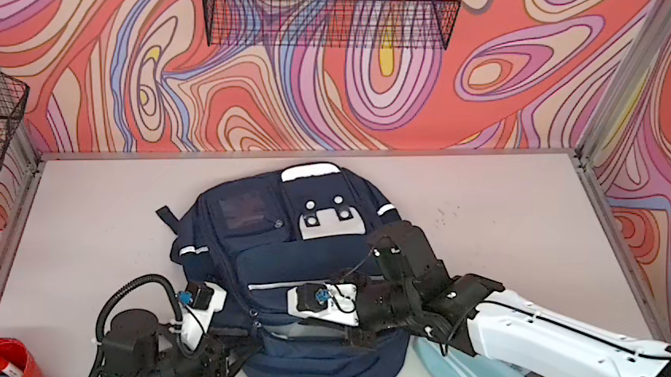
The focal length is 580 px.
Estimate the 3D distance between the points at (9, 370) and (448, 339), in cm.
60.2
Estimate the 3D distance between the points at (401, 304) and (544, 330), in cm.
18.6
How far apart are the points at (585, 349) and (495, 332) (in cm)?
8.7
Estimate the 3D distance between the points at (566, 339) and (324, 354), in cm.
37.2
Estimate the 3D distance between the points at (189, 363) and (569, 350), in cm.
45.2
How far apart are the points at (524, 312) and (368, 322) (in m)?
0.21
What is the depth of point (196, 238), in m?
1.02
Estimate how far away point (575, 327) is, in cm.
54.1
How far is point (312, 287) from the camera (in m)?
0.69
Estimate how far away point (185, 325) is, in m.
0.76
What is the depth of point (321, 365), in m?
0.85
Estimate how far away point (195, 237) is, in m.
1.02
